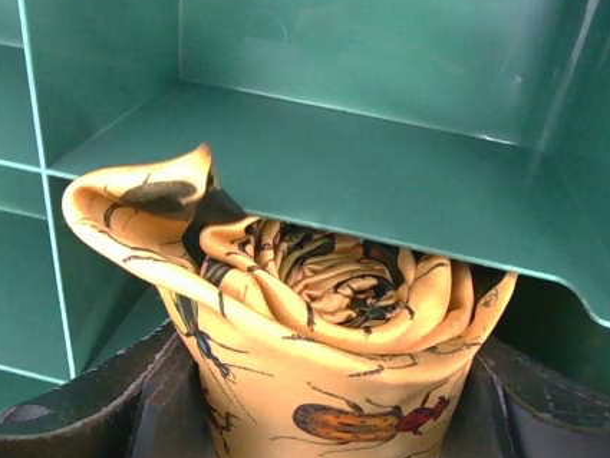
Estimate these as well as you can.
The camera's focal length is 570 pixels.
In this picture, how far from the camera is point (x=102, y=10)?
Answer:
Point (x=102, y=10) sits about 12.2 cm away.
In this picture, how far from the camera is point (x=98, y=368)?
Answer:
Point (x=98, y=368) sits about 9.5 cm away.
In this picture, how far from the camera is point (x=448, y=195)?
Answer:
Point (x=448, y=195) sits about 12.2 cm away.
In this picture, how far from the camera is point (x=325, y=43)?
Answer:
Point (x=325, y=43) sits about 15.2 cm away.
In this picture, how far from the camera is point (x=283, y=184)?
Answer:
Point (x=283, y=184) sits about 11.7 cm away.
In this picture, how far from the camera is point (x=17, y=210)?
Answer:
Point (x=17, y=210) sits about 20.5 cm away.
